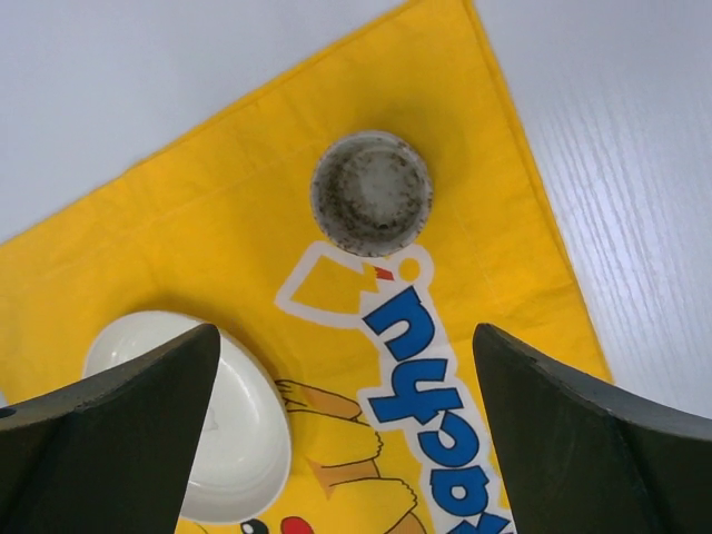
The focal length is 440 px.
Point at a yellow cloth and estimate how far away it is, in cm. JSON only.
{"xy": [206, 233], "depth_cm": 32.9}
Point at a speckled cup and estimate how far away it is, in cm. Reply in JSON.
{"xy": [372, 186], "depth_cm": 28.1}
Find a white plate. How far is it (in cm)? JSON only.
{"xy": [243, 456], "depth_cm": 37.8}
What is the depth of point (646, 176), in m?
0.242
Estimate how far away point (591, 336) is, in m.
0.272
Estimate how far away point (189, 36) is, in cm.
29.3
